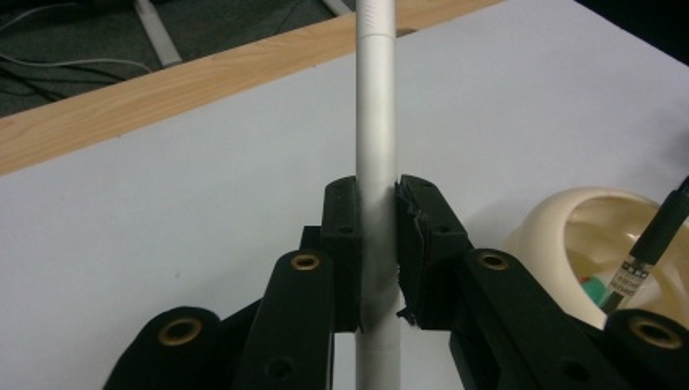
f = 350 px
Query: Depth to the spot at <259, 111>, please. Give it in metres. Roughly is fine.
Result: approx. 0.34 m
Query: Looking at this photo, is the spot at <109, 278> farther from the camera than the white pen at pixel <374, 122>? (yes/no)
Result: yes
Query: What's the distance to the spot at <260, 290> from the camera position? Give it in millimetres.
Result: approx. 242 mm
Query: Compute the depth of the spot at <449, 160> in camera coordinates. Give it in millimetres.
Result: approx. 318 mm
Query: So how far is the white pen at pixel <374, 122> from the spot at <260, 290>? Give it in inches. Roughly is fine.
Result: approx. 7 in
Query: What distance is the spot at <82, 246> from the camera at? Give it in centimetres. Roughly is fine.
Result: approx. 25 cm
